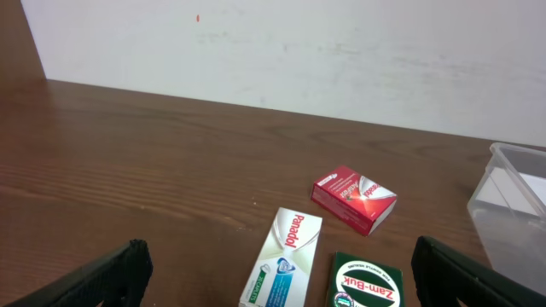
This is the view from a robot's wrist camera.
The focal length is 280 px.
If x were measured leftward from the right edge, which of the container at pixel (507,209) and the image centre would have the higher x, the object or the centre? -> The centre.
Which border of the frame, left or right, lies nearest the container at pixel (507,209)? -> Right.
